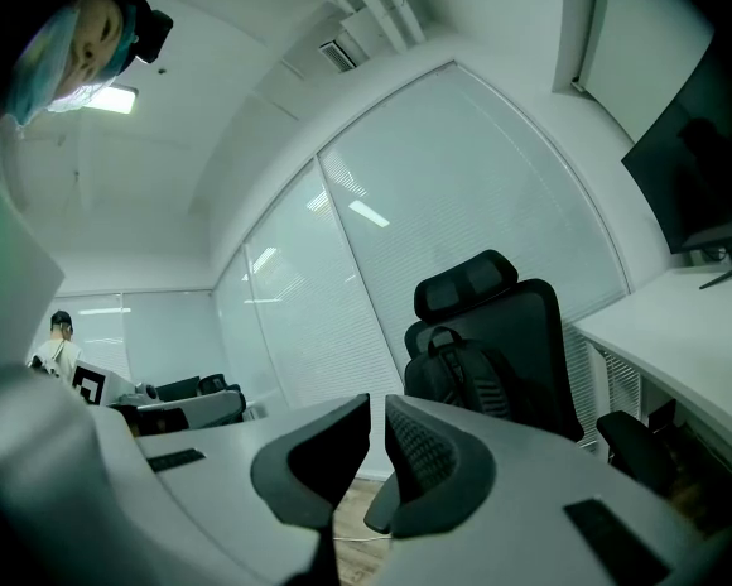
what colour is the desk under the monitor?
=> The desk is white.
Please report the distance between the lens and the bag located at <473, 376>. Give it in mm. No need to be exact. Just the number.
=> 428
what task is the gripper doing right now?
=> No clear task is visible; the gripper jaws are empty and facing an office chair with something on it.
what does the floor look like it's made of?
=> It looks like wood or wood-effect planks.
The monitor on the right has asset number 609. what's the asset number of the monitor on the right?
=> Asset number 609.
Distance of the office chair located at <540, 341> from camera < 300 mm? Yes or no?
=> no
